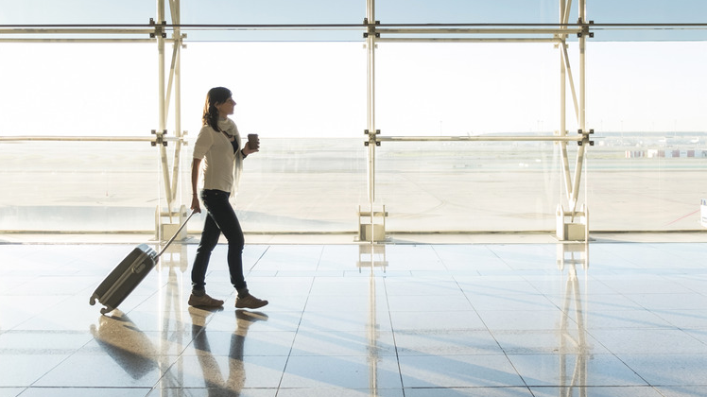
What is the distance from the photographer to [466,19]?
840cm

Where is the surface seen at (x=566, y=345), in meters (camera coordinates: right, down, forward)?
(1.19, 0.82, 3.95)

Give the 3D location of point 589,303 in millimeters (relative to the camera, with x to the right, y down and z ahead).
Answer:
(1669, 746, 5020)

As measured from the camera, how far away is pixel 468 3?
8460mm

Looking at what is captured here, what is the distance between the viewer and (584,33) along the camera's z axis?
8249 millimetres

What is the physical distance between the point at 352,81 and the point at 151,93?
2548mm

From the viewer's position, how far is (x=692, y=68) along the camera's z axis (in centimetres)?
945

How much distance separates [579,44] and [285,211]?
14.4 feet

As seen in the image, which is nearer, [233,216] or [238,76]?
[233,216]

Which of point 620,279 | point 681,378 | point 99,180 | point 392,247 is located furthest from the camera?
point 99,180

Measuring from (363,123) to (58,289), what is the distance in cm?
418

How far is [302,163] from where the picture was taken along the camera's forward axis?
9.54 m

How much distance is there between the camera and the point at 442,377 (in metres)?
3.38

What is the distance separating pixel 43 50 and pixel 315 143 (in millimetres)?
3721

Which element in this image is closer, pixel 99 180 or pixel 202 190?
pixel 202 190

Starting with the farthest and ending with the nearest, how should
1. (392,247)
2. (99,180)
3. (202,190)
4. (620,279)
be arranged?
(99,180)
(392,247)
(620,279)
(202,190)

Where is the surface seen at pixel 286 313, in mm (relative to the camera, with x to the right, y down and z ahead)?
(-451, 778, 4817)

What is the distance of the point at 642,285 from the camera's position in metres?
5.70

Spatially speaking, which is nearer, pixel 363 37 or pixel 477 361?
pixel 477 361

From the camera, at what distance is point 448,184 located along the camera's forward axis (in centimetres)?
1077

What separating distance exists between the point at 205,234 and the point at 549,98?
215 inches

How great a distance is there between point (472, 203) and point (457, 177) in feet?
2.21

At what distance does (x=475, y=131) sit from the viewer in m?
8.94
